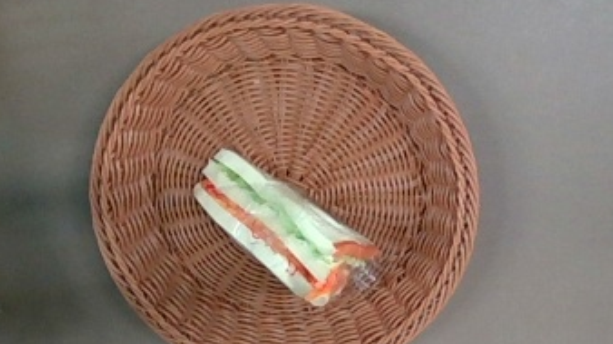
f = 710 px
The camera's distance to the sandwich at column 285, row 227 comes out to 19.3 in.
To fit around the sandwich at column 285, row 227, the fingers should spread 2.2 in.
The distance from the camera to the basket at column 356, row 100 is 21.5 in.
